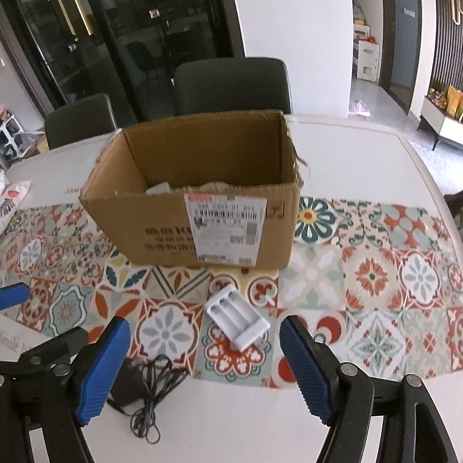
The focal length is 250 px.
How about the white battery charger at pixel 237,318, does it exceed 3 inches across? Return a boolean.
false
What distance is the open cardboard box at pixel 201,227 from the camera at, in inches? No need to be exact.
10 inches
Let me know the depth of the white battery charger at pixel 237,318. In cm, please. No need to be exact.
29 centimetres
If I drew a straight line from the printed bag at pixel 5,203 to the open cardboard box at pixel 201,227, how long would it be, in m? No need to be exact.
0.64 metres
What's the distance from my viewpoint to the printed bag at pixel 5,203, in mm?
529 millimetres
